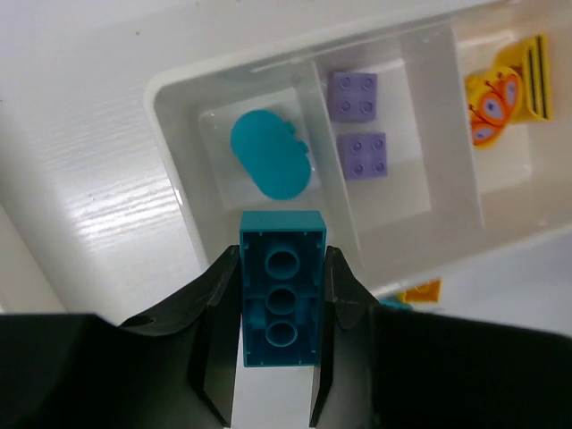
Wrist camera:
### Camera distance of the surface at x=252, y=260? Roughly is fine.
Its depth is about 12 centimeters.

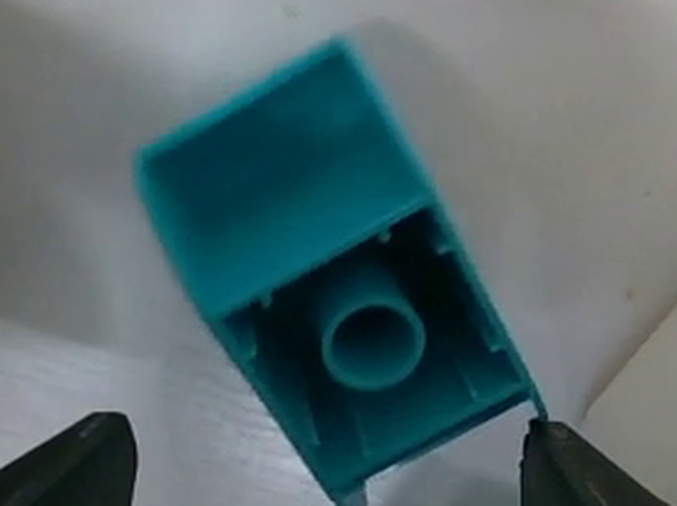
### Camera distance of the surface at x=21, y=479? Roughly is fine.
Its depth is about 11 centimeters.

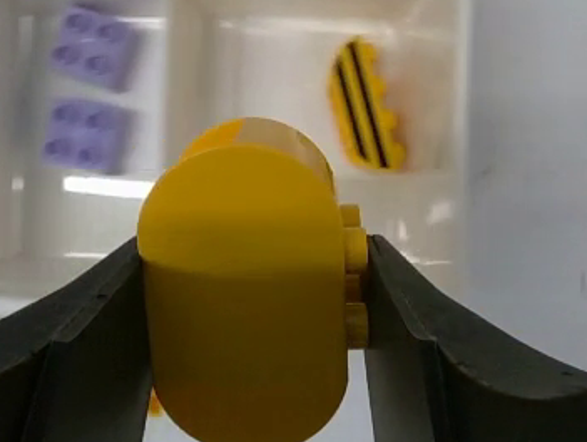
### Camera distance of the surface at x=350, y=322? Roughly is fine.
Its depth is about 13 centimeters.

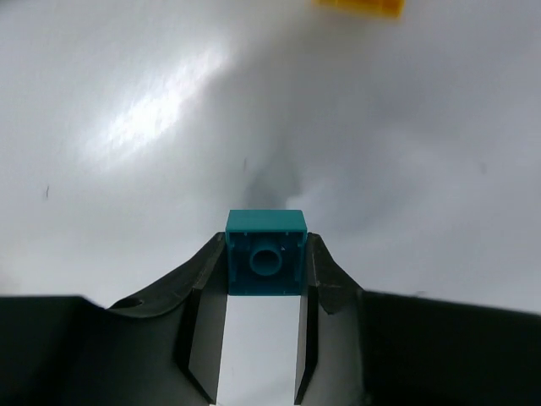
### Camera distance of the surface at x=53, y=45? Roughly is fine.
Its depth is about 14 centimeters.

